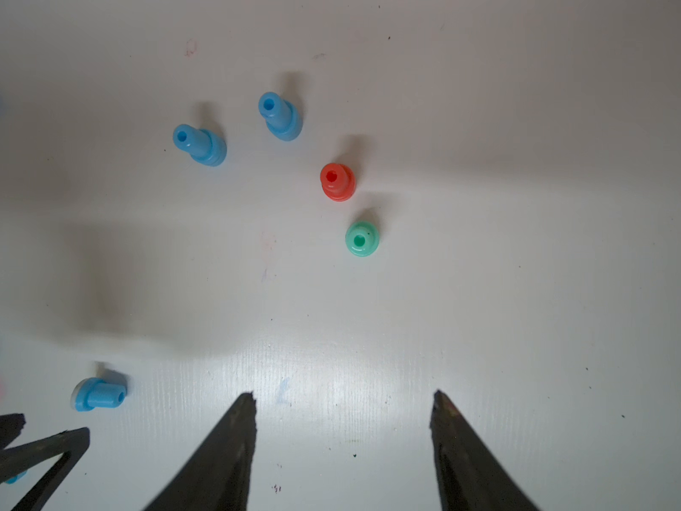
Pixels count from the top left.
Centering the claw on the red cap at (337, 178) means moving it 5 millimetres to the left and 41 millimetres up.
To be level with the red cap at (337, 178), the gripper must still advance 134 millimetres.
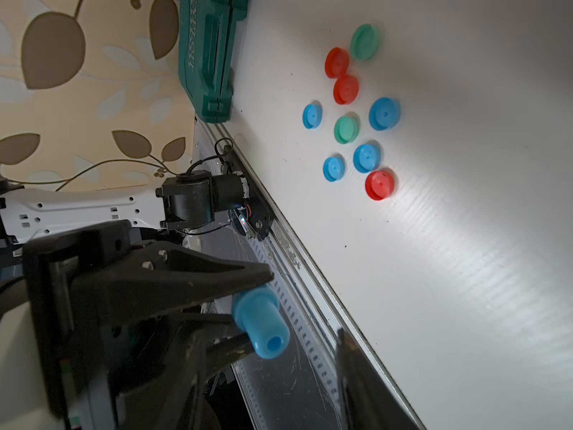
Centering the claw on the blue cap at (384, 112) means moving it 97 millimetres to the right and 65 millimetres up.
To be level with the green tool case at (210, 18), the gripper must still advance 388 millimetres.
